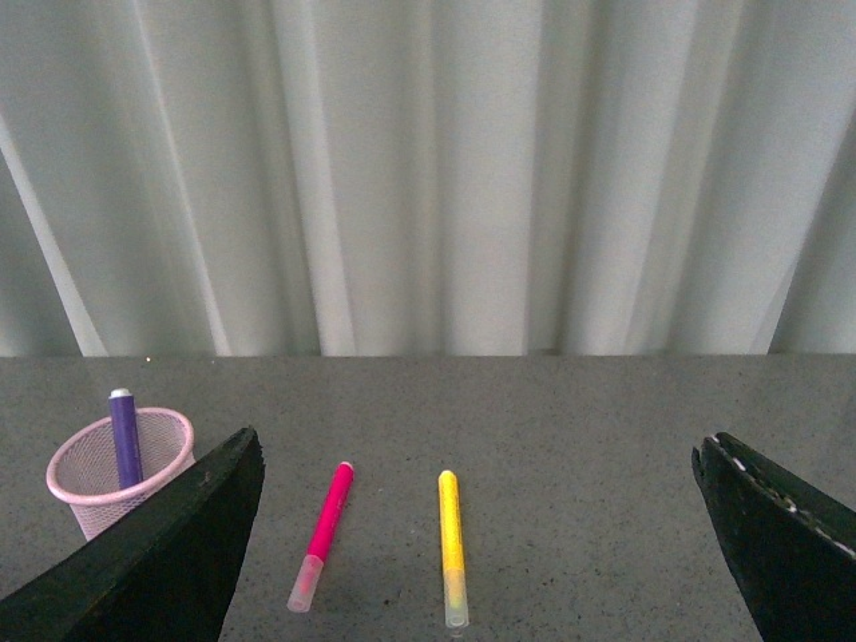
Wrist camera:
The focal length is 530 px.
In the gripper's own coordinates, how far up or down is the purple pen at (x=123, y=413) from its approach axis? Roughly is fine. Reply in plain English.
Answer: The up/down offset of the purple pen at (x=123, y=413) from the tool axis, in gripper coordinates, is 17 cm down.
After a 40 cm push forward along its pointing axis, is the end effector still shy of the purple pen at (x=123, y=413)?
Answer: No
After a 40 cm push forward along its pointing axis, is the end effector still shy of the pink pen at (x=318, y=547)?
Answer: No
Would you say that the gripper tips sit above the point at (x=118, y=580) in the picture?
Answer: Yes.
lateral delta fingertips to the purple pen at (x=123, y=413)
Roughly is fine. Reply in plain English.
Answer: The side offset from the fingertips to the purple pen at (x=123, y=413) works out to 23 cm to the left.
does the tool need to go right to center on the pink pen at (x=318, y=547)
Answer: No
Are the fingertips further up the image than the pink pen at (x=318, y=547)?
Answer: Yes.
